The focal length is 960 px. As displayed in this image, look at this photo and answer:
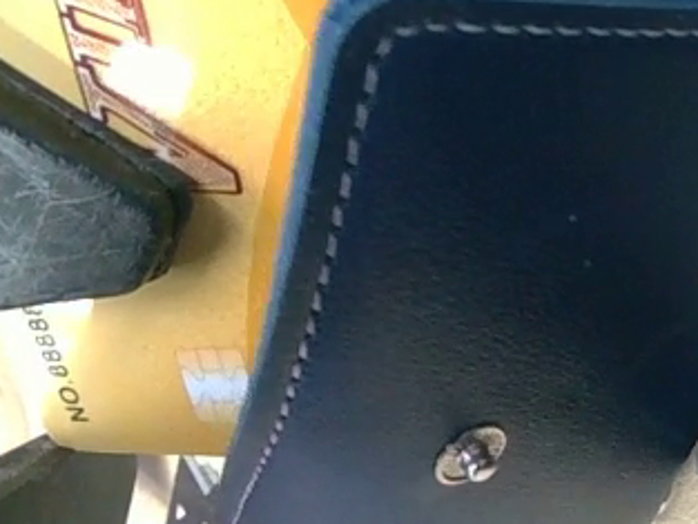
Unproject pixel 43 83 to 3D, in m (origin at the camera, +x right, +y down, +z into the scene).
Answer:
(-0.031, -0.018, 0.104)

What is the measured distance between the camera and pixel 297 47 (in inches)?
3.77

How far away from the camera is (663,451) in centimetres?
12.8

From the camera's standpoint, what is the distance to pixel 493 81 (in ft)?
0.252

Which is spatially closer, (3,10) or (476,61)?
(476,61)

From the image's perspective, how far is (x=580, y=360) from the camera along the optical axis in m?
0.105

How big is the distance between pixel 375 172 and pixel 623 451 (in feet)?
0.204

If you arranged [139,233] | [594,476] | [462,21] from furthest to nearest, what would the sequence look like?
1. [594,476]
2. [139,233]
3. [462,21]

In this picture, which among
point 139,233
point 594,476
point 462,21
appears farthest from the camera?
point 594,476

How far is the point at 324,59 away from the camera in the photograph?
0.237 feet

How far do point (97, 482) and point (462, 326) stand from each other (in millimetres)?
69

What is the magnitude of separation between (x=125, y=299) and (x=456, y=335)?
40 millimetres

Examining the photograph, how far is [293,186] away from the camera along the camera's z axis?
3.18 inches

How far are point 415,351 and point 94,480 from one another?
0.065 meters

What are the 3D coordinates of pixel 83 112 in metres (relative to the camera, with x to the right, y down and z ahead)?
(-0.027, -0.015, 0.103)

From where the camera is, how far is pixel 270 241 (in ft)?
0.345

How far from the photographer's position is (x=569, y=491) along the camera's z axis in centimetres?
12.0

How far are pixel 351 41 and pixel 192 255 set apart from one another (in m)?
0.044

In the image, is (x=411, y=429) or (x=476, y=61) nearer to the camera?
(x=476, y=61)

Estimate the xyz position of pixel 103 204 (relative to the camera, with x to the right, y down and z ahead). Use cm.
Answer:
(-2.4, -0.6, 9.9)

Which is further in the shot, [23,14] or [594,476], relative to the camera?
[594,476]

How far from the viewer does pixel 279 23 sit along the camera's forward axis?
0.312 feet
